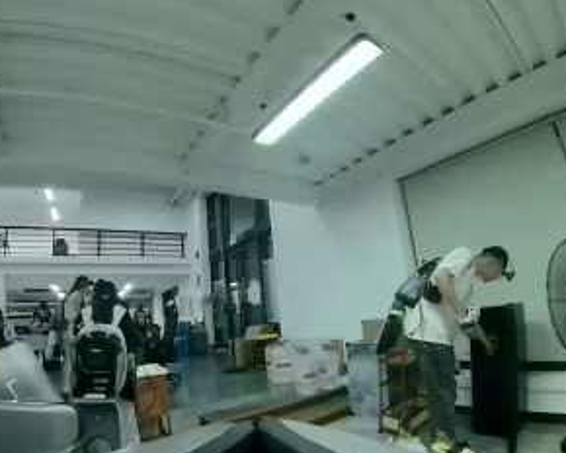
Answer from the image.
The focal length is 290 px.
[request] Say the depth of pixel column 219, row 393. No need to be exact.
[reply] About 291 centimeters
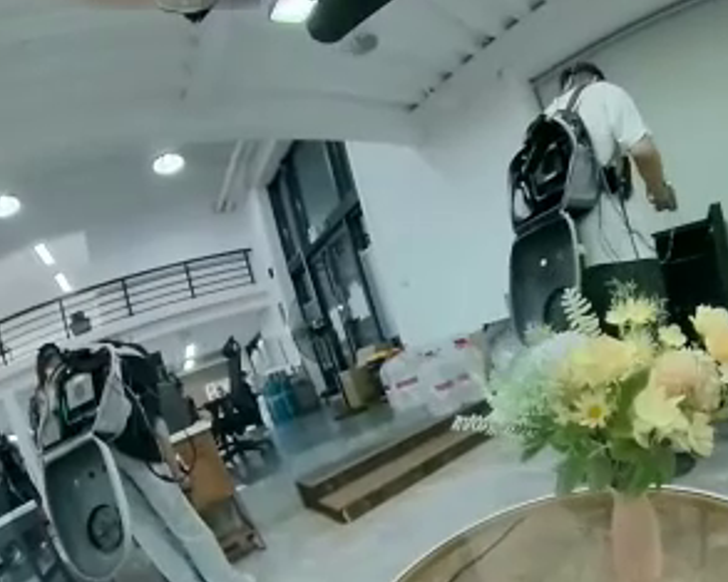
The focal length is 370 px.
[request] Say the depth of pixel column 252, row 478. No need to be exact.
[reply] About 245 centimeters
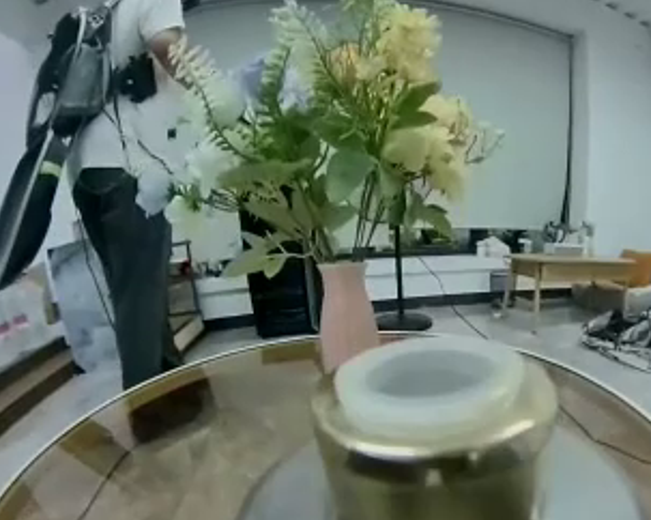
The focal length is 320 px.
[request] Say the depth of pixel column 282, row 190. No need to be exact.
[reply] About 28 centimeters
